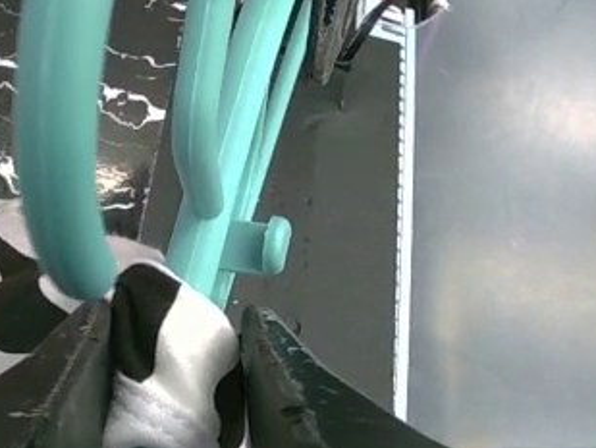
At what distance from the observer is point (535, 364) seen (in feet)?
1.568

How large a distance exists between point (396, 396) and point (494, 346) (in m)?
0.078

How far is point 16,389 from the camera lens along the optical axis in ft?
0.303

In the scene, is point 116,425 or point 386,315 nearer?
point 116,425

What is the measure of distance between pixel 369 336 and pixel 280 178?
0.106 m

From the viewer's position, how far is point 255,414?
0.372 ft

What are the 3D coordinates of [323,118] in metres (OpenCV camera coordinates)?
(0.015, -0.067, 0.485)

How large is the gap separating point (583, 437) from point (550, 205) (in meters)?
0.153

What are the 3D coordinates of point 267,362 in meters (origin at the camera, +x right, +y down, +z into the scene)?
(-0.005, 0.020, 0.111)

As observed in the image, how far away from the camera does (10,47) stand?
1.376 ft

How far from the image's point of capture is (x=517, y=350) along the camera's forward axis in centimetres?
47.6

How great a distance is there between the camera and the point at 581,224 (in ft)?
1.767

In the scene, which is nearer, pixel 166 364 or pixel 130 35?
pixel 166 364

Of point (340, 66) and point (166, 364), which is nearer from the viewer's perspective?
point (166, 364)

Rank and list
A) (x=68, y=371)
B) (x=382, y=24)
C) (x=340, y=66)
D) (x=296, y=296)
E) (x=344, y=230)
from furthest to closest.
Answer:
(x=382, y=24) → (x=340, y=66) → (x=344, y=230) → (x=296, y=296) → (x=68, y=371)

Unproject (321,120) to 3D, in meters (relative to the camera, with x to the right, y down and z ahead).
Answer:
(0.013, -0.065, 0.484)

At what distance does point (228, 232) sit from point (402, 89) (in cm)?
39.5

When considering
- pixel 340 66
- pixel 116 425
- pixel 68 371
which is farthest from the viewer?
pixel 340 66

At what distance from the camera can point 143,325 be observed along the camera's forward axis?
12.4cm

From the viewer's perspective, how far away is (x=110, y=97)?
43.4 centimetres

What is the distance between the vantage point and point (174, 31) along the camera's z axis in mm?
471

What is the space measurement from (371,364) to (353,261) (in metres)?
0.061

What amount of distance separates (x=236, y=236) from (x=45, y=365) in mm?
54
